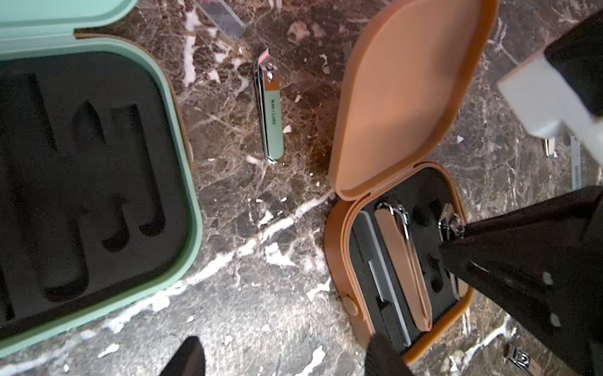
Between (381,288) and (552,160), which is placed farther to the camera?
(552,160)

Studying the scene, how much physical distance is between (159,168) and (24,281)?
2.59 inches

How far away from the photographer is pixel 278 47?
0.663ft

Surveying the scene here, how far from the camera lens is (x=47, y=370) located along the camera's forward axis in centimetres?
14.7

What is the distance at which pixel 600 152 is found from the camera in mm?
128

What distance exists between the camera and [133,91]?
0.15 meters

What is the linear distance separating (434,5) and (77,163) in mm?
170

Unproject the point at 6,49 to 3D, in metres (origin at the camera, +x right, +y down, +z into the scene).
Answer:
(-0.114, -0.050, 0.121)

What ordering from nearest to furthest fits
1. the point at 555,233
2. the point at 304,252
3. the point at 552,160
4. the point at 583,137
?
the point at 583,137 < the point at 555,233 < the point at 304,252 < the point at 552,160

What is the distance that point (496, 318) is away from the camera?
0.31 metres

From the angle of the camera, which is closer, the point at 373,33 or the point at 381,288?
the point at 373,33

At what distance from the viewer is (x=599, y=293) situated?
14.4 cm

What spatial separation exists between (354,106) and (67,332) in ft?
0.52

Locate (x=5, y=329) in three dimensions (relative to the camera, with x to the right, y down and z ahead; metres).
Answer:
(-0.115, 0.051, 0.130)

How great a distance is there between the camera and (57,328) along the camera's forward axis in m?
0.14

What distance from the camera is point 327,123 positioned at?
221 mm
